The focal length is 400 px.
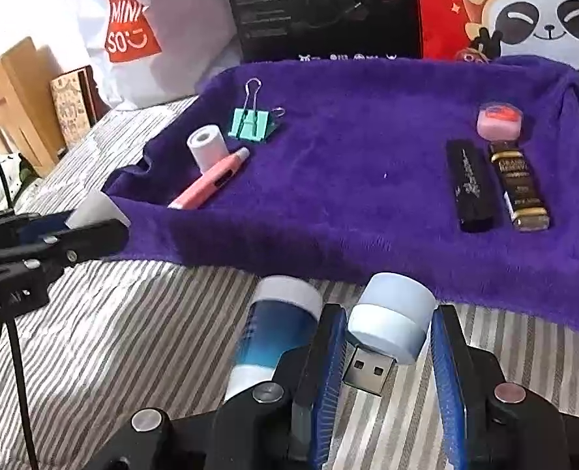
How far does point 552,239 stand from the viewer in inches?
7.51

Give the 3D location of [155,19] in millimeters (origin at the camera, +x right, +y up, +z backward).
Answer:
(-155, 219, -364)

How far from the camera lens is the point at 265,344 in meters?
0.173

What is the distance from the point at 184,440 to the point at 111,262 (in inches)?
9.94

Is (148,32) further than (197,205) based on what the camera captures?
Yes

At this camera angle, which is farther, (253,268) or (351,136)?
(351,136)

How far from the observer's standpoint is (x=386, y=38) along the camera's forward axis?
13.74 inches

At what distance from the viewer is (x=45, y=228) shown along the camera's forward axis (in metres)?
0.203

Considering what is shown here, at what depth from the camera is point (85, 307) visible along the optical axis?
0.274m

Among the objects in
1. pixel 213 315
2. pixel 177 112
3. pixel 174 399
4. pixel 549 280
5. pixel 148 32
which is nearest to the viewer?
pixel 549 280

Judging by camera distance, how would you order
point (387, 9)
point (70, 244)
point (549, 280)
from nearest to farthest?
1. point (549, 280)
2. point (70, 244)
3. point (387, 9)

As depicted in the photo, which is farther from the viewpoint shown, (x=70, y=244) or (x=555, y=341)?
(x=70, y=244)

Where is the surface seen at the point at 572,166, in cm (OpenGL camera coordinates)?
(17.1, 4.2, -19.8)

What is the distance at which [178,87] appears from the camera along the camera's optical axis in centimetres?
45.2

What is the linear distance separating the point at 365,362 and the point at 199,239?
0.160 meters

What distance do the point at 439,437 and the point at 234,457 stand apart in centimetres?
12.5

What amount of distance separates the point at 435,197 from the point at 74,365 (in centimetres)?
27.1

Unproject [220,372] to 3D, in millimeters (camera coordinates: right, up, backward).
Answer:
(-40, -74, -208)

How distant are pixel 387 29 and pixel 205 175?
0.220m

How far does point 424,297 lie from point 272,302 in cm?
9.1

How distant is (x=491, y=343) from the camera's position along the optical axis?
0.562 feet

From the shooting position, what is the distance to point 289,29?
387 mm

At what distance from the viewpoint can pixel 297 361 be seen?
9.8 cm
